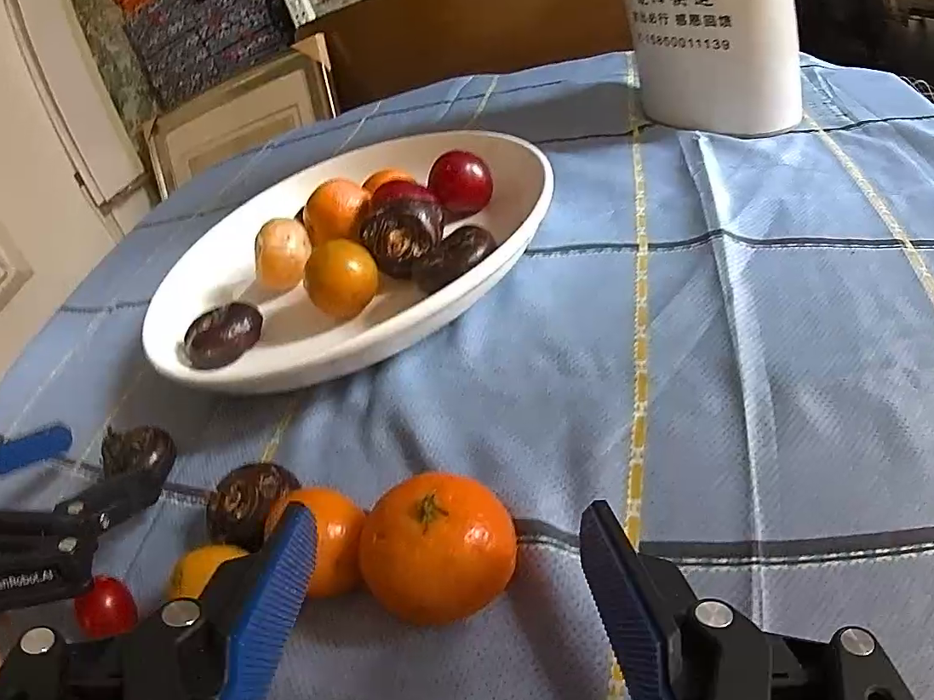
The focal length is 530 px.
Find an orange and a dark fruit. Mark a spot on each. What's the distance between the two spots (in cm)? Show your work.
Orange: at (439, 541), depth ≈ 13.1 cm
Dark fruit: at (222, 333), depth ≈ 25.5 cm
Gap across the image ≈ 13.3 cm
Depth gap = 25.5 - 13.1 = 12.4 cm
Total distance = sqrt(gap across the image^2 + depth gap^2) = sqrt(13.3^2 + 12.4^2) = 18.2 cm
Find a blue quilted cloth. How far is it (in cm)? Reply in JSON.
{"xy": [832, 368], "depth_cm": 16.5}
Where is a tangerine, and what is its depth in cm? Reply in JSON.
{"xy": [335, 206], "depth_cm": 28.5}
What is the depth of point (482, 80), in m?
0.57
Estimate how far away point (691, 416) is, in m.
0.17
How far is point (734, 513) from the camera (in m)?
0.14
